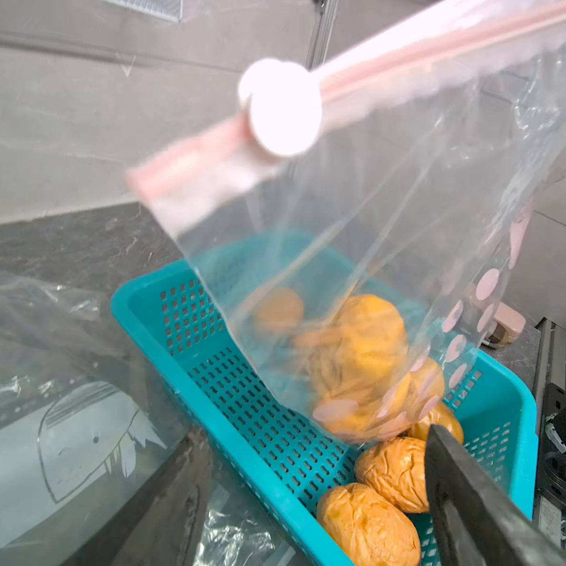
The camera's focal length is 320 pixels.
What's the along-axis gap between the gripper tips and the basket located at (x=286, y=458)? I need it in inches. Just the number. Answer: 5.3
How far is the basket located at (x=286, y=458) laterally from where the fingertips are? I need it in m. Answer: 0.031 to the left
